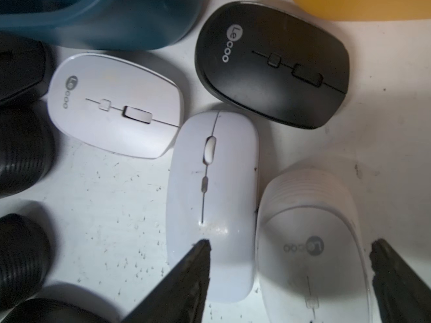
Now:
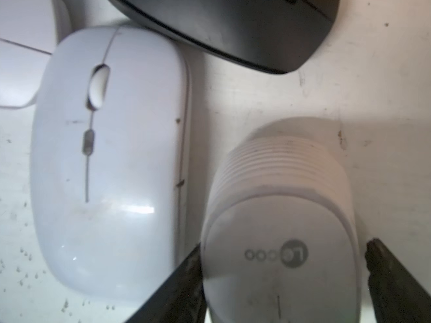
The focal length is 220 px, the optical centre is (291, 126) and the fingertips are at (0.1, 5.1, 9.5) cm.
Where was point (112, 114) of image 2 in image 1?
[218, 166]
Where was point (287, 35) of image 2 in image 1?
[316, 105]
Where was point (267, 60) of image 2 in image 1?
[304, 121]
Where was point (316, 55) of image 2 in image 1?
[336, 113]
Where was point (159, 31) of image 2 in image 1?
[242, 111]
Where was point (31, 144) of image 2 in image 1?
[168, 184]
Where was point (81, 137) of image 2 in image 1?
[200, 181]
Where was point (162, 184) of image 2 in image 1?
[246, 211]
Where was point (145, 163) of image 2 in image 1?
[236, 197]
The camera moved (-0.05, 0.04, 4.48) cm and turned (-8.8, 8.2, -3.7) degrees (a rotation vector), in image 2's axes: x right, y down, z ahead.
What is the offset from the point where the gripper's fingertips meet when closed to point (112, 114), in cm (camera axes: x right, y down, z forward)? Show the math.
Same point in image 1: (218, 166)
Lens distortion: small
Without the rotation = (218, 166) rotated by (8.8, -8.2, 3.7) degrees = (181, 127)
Disparity in x = 181 − 112 = 69 px
Pixels from centre = 181 − 291 = -110 px
Depth = (focal length × move right − pixels from centre × move ahead) ÷ disparity = (220 × (-0.05) − (-110) × 4.48) ÷ 69 = (-11 − (-492.8)) ÷ 69 = 481.8 ÷ 69 = 7.0 cm
Right of the camera = (x − centre x) × depth ÷ focal length = (112 − 291) × 7.0 ÷ 220 = -5.7 cm
Down from the camera = (y − centre y) × depth ÷ focal length = (114 − 126) × 7.0 ÷ 220 = -0.4 cm
Offset = (right, down, depth) − fingertips = (-5.7, -0.4, 7.0) − (0.1, 5.1, 9.5) = (-5.8, -5.5, -2.5) cm
Between the fingers? no
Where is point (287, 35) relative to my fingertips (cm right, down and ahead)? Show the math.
Same point in image 1: (316, 105)
Lens distortion: small, but non-square pixels can throw off triangulation
Estimated depth ≈ 7.6 cm
Right of the camera ≈ -0.1 cm
Down from the camera ≈ -2.9 cm
Offset = (right, down, depth) − fingertips = (-0.1, -2.9, 7.6) − (0.1, 5.1, 9.5) = (-0.2, -8.0, -1.9) cm
Between the fingers? no
